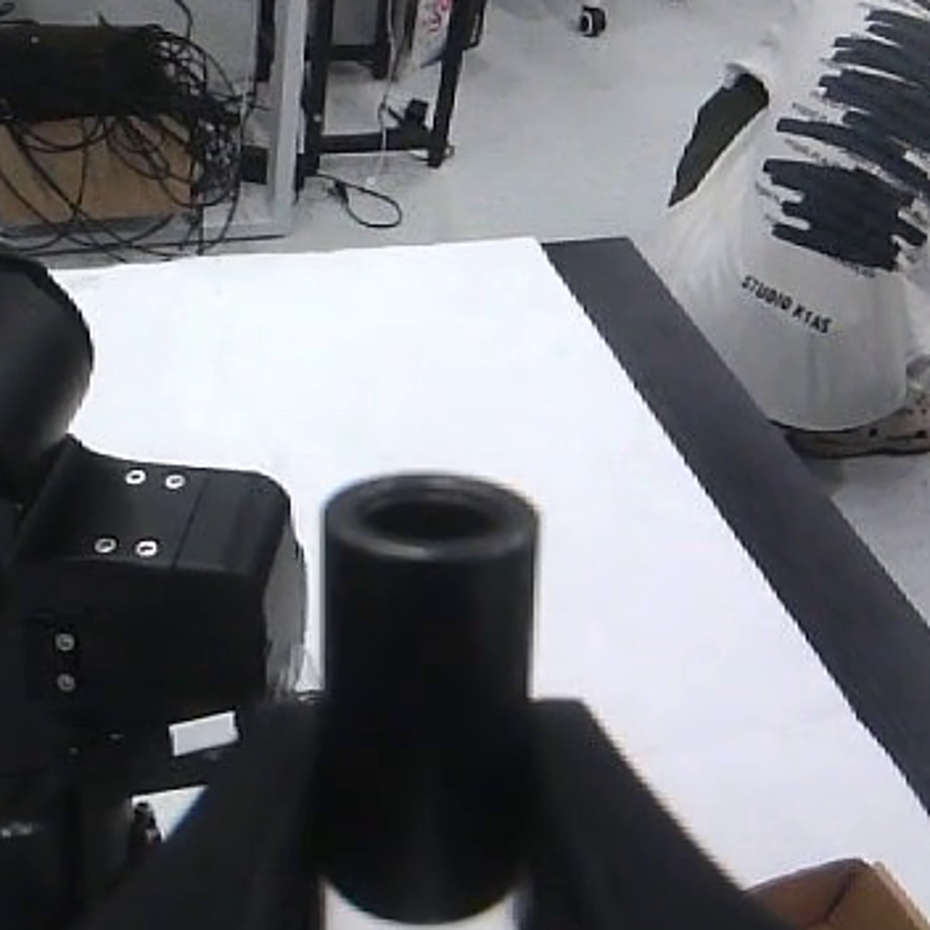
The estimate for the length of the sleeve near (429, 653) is 3.7 cm.
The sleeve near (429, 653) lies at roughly 10.1 cm from the camera.
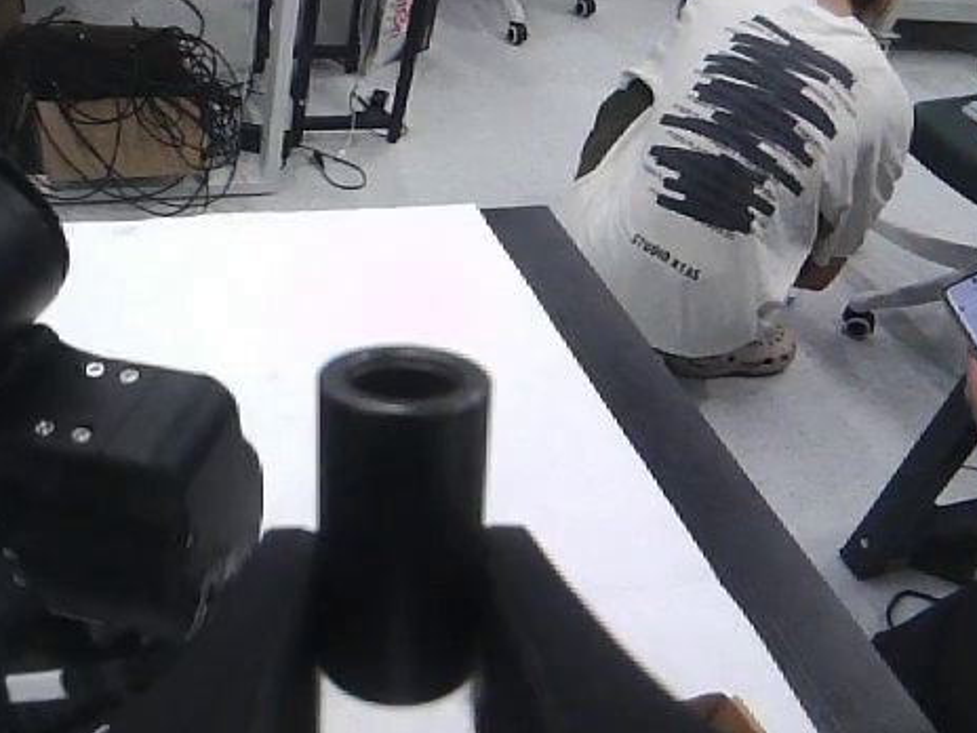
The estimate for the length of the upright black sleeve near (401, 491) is 3.7 cm.
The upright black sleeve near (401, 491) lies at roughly 10.0 cm from the camera.
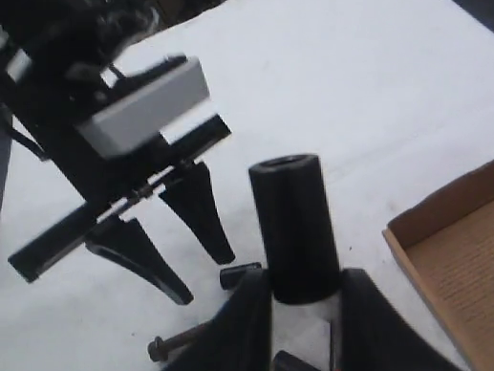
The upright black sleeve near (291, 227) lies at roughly 11.1 cm from the camera.
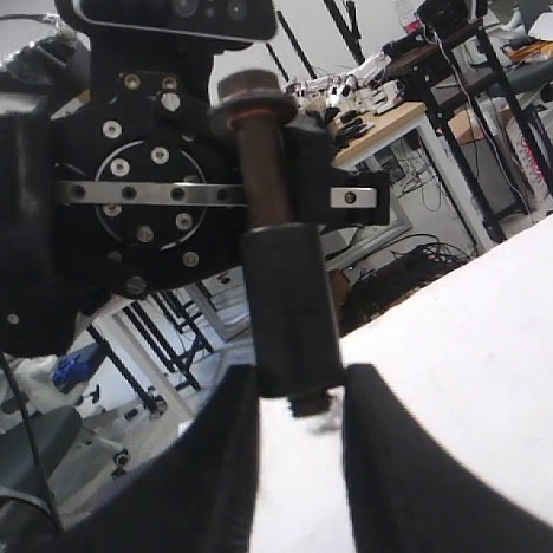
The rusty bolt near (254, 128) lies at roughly 12.9 cm from the camera.
